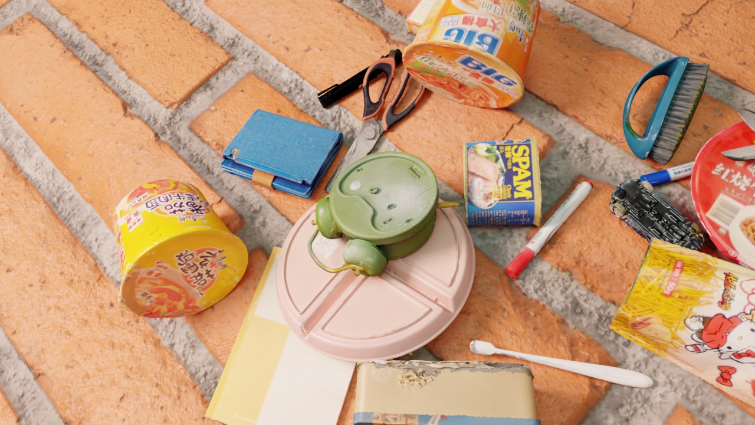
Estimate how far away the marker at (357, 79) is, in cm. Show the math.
Edges: (319, 102), (402, 53)
Physical size parallel to the image plane ~ 13.1 cm
Size in the image = sqrt((402 - 319)**2 + (102 - 53)**2) = 96 px
Focal length ~ 540 px
Depth = focal length * physical size / size in the image = 540 * 13.1 / 96 = 73.7 cm
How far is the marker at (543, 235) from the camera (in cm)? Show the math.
Edges: (590, 181), (508, 275)
Physical size parallel to the image plane ~ 14.1 cm
Size in the image = sqrt((590 - 508)**2 + (275 - 181)**2) = 125 px
Depth = focal length * physical size / size in the image = 540 * 14.1 / 125 = 60.9 cm
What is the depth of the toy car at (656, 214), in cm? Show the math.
Edges: (621, 182), (699, 250)
Physical size parallel to the image plane ~ 11.3 cm
Size in the image = sqrt((699 - 621)**2 + (250 - 182)**2) = 103 px
Depth = focal length * physical size / size in the image = 540 * 11.3 / 103 = 59.2 cm
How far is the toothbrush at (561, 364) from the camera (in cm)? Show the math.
Edges: (469, 345), (653, 382)
Physical size parallel to the image plane ~ 19.2 cm
Size in the image = sqrt((653 - 469)**2 + (382 - 345)**2) = 188 px
Depth = focal length * physical size / size in the image = 540 * 19.2 / 188 = 55.1 cm
